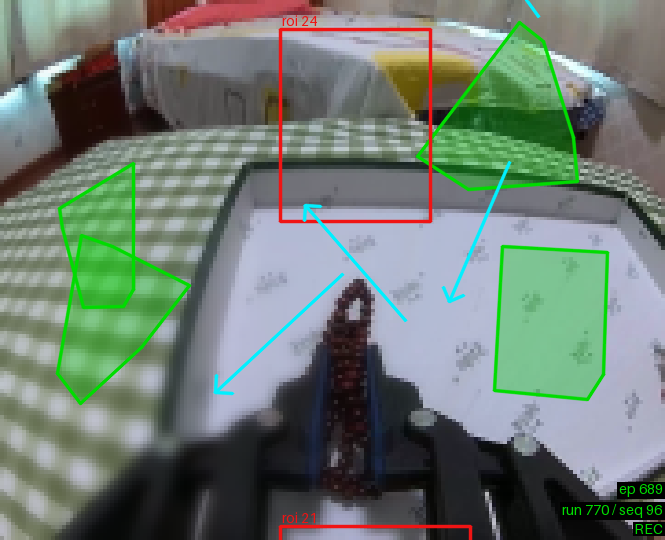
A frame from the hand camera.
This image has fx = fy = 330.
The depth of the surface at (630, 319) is 0.16 m.
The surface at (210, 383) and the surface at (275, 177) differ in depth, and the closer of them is the surface at (210, 383).
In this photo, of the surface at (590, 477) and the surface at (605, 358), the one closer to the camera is the surface at (590, 477).
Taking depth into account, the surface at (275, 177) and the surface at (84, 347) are 0.16 m apart.
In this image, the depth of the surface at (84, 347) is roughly 0.14 m.
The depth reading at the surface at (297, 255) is 0.19 m.
